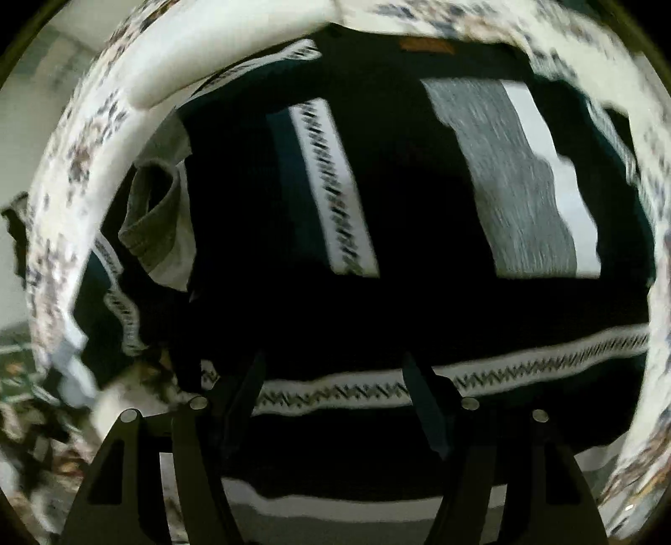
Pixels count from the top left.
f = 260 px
Between the surface at (437, 423) and the surface at (185, 88), the object deeper in the scene is the surface at (185, 88).
Of the surface at (487, 382) and the surface at (427, 403), the shallower in depth is the surface at (427, 403).
The distance from the camera to the surface at (161, 118) is 0.139 m.
In the depth comparison of the surface at (474, 406) and the surface at (139, 141), the closer one is the surface at (474, 406).
The surface at (474, 406) and the surface at (427, 403) sit about 0.018 m from each other.
The direct distance between the surface at (139, 141) and the surface at (185, 88) works out to 0.060 m.
